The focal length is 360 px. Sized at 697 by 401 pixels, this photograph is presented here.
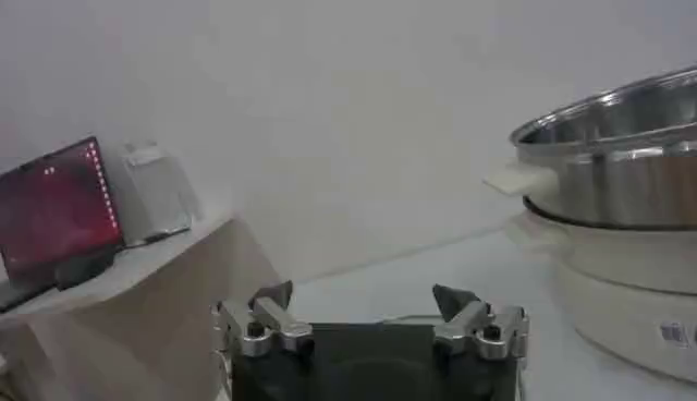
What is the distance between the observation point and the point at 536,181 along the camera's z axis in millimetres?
319

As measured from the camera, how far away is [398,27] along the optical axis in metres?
0.654

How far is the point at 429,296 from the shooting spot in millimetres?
581

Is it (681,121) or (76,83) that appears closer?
(681,121)

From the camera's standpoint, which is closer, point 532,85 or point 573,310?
point 573,310

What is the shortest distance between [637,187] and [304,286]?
0.676 meters

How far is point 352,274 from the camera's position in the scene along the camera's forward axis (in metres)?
0.780

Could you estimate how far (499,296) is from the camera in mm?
511

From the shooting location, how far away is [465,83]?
2.169ft

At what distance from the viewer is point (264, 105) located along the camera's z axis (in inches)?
29.03

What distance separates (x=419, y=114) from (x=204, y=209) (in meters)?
0.523

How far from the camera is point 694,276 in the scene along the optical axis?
250 millimetres

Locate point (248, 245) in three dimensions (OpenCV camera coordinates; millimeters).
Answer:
(-226, 104, 836)

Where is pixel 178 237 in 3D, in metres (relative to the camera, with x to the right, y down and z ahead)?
(-0.333, 0.071, 0.710)

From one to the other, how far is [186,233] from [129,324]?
446 mm

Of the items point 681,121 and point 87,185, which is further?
point 87,185

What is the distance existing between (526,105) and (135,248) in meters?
0.803

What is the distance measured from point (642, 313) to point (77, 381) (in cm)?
134.5

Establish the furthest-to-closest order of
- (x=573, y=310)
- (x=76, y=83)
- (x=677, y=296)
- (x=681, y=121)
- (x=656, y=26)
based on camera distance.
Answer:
(x=76, y=83) → (x=656, y=26) → (x=681, y=121) → (x=573, y=310) → (x=677, y=296)

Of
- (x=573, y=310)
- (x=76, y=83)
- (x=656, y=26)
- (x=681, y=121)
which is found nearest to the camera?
(x=573, y=310)

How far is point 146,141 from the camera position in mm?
781

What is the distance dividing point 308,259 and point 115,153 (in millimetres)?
508

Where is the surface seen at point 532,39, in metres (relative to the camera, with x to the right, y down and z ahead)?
(0.323, -0.280, 0.620)
